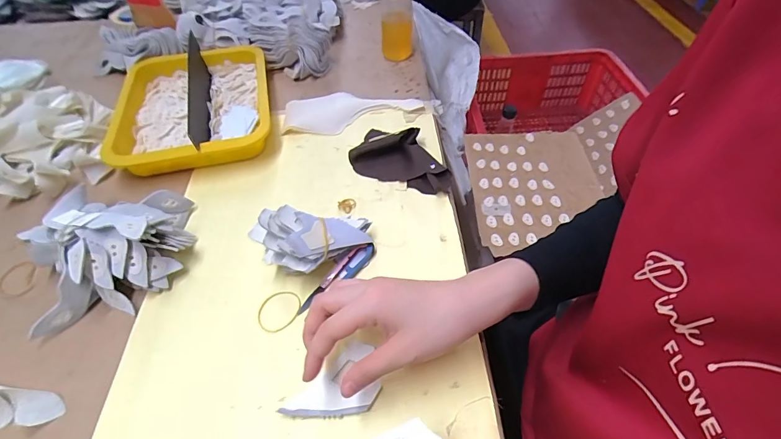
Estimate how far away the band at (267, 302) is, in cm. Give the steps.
Edges: (257, 313), (298, 312)
True size ≈ 3.9 cm
Size in the image = √((298 − 257)² + (313 − 312)²) = 41 px
Focal length ≈ 400 px
Depth = focal length × true size ÷ size in the image = 400 × 3.9 ÷ 41 = 38.0 cm
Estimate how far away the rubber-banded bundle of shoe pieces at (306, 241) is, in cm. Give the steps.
Edges: (257, 222), (372, 243)
True size ≈ 11.5 cm
Size in the image = √((372 − 257)² + (243 − 222)²) = 117 px
Depth = focal length × true size ÷ size in the image = 400 × 11.5 ÷ 117 = 39.3 cm
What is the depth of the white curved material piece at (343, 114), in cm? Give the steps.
Edges: (282, 127), (424, 101)
True size ≈ 21.1 cm
Size in the image = √((424 − 282)² + (127 − 101)²) = 144 px
Depth = focal length × true size ÷ size in the image = 400 × 21.1 ÷ 144 = 58.6 cm
